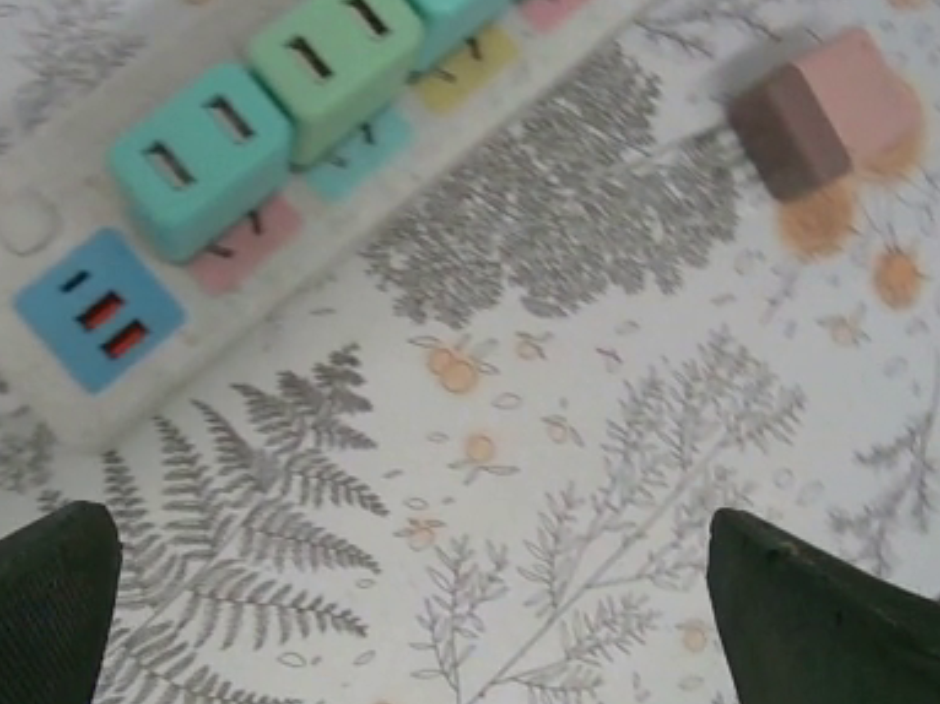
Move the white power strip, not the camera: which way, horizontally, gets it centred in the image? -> right
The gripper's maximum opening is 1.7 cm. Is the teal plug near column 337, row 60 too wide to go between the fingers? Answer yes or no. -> yes
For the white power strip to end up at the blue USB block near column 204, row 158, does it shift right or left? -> right
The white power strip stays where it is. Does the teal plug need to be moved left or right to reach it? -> left
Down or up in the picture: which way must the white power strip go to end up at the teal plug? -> up
